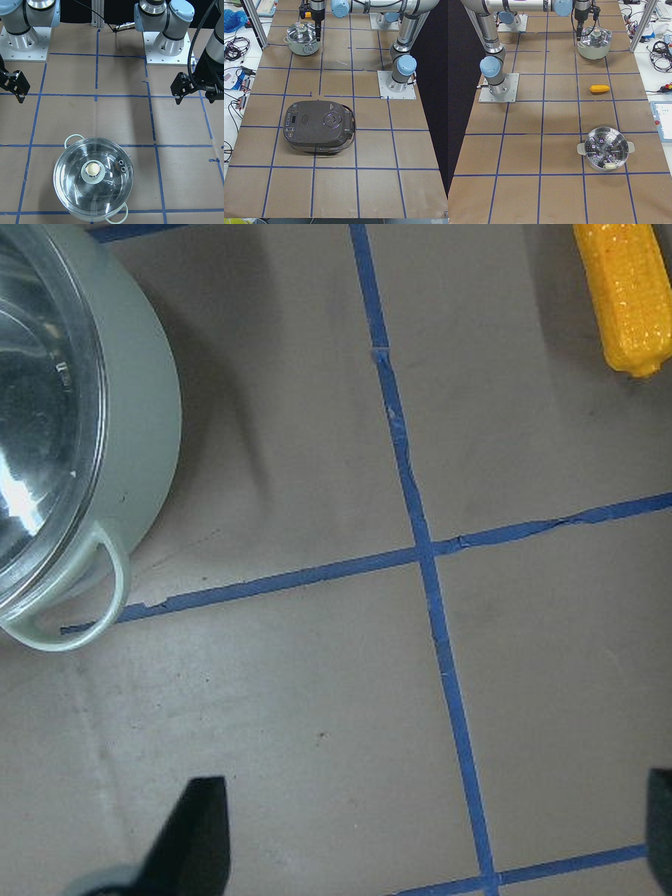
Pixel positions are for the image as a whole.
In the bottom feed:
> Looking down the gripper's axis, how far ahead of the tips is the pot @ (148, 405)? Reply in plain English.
19.1 centimetres.
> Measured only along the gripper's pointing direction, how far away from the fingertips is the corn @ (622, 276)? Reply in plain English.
25.1 centimetres along the approach axis.
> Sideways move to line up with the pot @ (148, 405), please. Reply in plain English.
Should be 12.8 centimetres left.
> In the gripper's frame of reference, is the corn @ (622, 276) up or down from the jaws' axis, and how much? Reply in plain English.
The corn @ (622, 276) is 18.8 centimetres up.
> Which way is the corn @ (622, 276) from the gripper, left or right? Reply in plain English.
That's right.
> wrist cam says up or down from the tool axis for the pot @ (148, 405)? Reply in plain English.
The gripper should go up.
